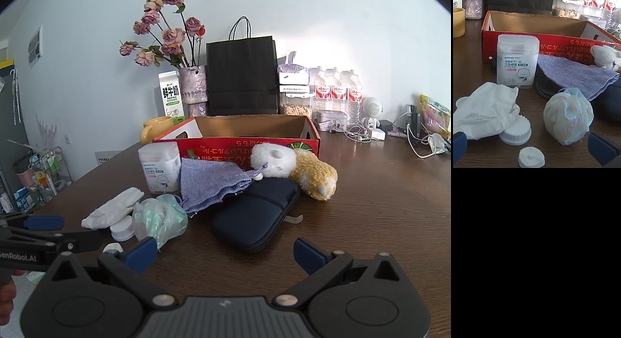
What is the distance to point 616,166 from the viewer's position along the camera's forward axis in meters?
0.07

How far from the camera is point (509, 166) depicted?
191mm

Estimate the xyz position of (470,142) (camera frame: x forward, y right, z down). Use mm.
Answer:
(209, -80, 70)

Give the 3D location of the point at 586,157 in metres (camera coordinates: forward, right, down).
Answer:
(0.214, 0.062, 0.089)

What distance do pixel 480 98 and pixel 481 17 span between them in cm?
58.0

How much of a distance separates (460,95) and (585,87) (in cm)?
19.3

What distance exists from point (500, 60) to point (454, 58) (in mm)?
166

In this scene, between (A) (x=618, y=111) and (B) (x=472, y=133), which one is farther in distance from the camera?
(A) (x=618, y=111)

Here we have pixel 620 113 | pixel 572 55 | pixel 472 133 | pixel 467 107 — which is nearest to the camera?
pixel 472 133

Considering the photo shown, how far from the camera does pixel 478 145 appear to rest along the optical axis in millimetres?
209

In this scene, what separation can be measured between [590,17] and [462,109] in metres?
0.67

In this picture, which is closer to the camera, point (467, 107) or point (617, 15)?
point (467, 107)

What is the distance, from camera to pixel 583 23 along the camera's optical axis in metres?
0.60

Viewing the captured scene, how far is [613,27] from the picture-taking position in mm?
855

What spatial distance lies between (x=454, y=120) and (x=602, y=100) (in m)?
0.21

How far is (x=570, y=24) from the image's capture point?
0.60 m

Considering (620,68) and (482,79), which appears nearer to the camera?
(482,79)

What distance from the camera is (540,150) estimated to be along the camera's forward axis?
217 mm

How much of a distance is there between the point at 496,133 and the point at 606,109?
6.34 inches

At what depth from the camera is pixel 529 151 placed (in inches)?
7.89

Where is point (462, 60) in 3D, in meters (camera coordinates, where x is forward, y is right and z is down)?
(0.386, -0.160, -0.050)

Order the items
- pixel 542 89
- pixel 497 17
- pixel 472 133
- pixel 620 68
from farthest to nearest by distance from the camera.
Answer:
pixel 497 17
pixel 620 68
pixel 542 89
pixel 472 133

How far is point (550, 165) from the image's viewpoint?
0.20 metres
